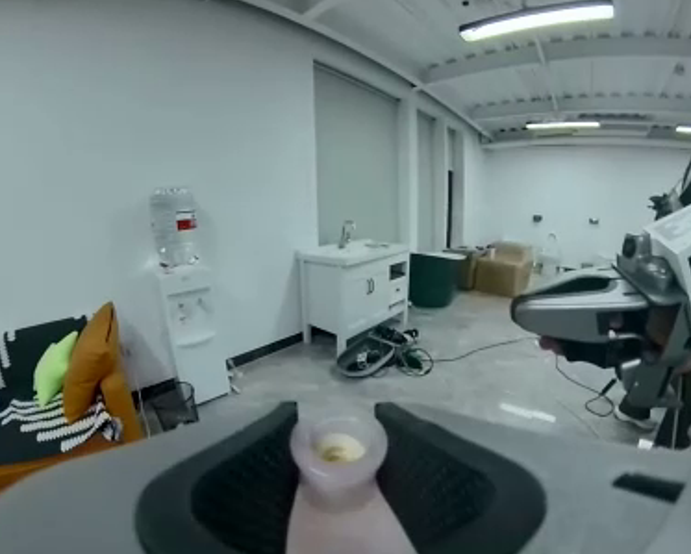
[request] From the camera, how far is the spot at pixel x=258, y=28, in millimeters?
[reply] 1689mm
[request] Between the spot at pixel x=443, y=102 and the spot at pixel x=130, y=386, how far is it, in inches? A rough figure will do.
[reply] 198in
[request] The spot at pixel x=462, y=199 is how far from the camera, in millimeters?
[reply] 4884mm
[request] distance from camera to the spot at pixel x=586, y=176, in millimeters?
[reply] 4454mm
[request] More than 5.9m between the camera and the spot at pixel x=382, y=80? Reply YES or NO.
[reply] NO
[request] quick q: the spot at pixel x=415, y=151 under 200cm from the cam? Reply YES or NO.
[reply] NO
